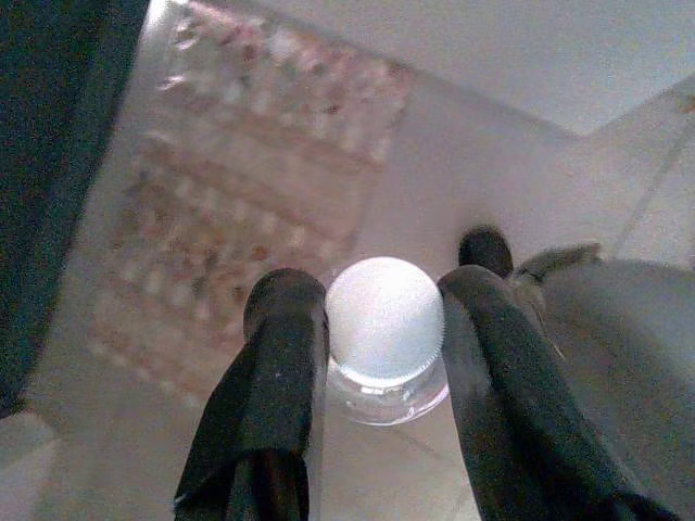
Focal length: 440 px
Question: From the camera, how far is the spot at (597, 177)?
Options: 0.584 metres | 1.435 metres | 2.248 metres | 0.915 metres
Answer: 0.584 metres

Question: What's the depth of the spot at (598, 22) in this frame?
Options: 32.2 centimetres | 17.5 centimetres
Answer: 32.2 centimetres

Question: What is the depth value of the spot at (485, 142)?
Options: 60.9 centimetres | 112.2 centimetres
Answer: 60.9 centimetres

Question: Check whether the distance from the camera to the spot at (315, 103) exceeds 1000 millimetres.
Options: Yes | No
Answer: No

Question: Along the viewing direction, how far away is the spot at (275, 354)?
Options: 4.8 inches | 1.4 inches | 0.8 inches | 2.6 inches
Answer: 2.6 inches

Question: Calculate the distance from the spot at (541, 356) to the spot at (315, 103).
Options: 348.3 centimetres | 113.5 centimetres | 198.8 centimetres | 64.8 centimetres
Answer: 64.8 centimetres

